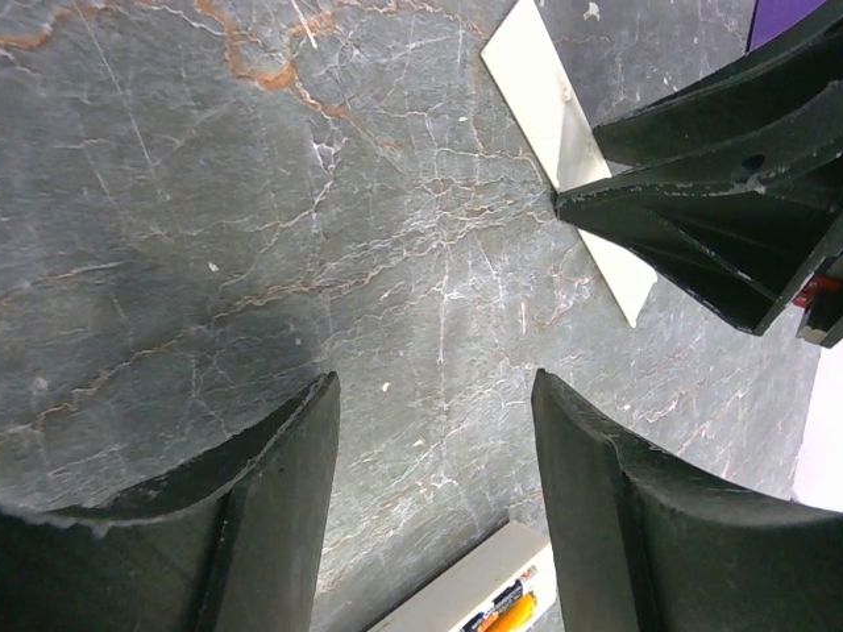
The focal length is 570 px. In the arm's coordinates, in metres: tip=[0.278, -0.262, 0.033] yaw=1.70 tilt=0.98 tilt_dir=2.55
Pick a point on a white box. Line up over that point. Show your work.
White box: pixel (470, 586)
Spot straight below the gripper: (379, 371)
Offset right in the image ≈ 0.029 m
Offset up in the image ≈ -0.081 m
Image right, in the arm's axes = (cos(yaw), sin(yaw)) = (cos(1.70), sin(1.70)) = (-0.129, 0.992)
Image up, in the arm's axes = (-sin(yaw), cos(yaw)) = (-0.992, -0.129)
Move = offset right · image right + offset up · image up = 0.029 · (-0.129, 0.992) + (-0.081) · (-0.992, -0.129) = (0.077, 0.039) m
Target = tip + move = (0.278, -0.262) + (0.077, 0.039) = (0.355, -0.223) m
Length of the move = √(0.077² + 0.039²) = 0.086 m
Lined up before the move (within 0.02 m)? 0.086 ≥ 0.02, so no
